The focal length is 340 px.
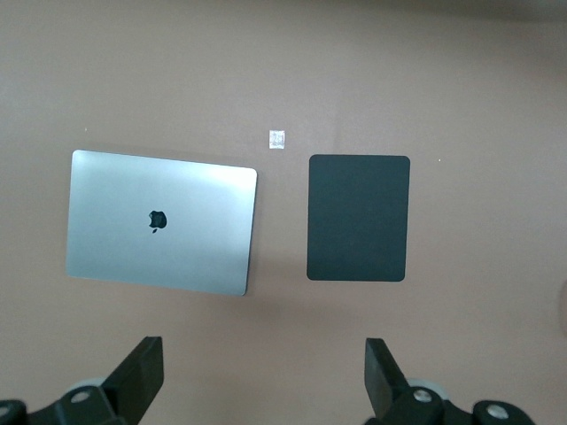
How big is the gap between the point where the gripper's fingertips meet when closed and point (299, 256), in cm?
40.7

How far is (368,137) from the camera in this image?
0.553 metres

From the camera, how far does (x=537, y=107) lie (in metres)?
0.544

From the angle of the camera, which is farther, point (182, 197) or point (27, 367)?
point (27, 367)

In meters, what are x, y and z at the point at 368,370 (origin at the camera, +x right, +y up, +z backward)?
(0.035, -0.065, -0.145)

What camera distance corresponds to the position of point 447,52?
54.0 centimetres

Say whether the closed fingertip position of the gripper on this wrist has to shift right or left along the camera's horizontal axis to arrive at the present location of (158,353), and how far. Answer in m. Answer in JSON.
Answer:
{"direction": "left", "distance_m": 0.045}

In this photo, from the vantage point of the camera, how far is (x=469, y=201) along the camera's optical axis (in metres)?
0.558

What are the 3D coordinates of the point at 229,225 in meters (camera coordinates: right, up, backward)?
(-0.091, -0.015, -0.557)

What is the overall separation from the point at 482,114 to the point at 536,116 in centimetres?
8.6

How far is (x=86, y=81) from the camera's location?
0.554 metres

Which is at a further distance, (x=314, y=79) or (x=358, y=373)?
(x=358, y=373)

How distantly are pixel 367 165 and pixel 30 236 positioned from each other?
1.893ft

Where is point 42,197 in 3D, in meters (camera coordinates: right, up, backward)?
(-0.408, 0.032, -0.570)

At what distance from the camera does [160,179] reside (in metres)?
0.553

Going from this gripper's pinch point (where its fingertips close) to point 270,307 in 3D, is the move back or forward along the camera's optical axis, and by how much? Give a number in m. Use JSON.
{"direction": "forward", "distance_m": 0.414}

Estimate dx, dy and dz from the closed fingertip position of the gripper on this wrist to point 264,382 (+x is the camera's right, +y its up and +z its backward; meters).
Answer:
(-0.027, -0.224, -0.425)

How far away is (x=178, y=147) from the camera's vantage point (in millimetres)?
560

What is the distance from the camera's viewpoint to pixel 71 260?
0.569 m

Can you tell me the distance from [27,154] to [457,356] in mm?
798

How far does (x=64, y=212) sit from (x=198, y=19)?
15.29 inches

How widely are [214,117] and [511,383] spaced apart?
67.2cm

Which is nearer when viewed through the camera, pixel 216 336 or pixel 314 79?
pixel 314 79

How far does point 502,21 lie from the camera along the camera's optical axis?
0.535m

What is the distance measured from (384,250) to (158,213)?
0.376m
